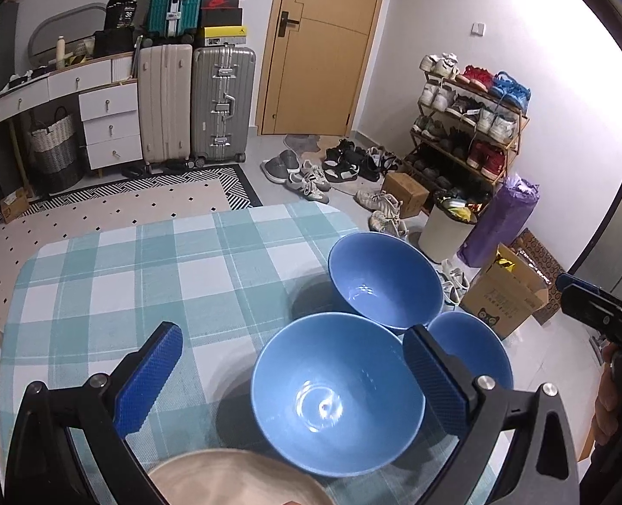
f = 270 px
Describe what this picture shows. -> A robot or hand-held gripper's jaws reach over a checked tablecloth holding blue bowls and a pale round dish, with suitcases, a wooden door and a lot of shoes in the room behind.
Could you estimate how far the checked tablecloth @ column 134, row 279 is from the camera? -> The range from the camera to the checked tablecloth @ column 134, row 279 is 40 centimeters.
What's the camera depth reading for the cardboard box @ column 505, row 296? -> The camera's distance to the cardboard box @ column 505, row 296 comes out to 109 centimeters.
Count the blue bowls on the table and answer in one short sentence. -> There are three blue bowls on the table.
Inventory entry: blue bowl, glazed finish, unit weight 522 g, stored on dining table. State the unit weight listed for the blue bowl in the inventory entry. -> 522 g
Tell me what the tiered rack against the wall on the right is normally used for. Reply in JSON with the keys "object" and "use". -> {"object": "shoe rack", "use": "storing and organising pairs of shoes"}
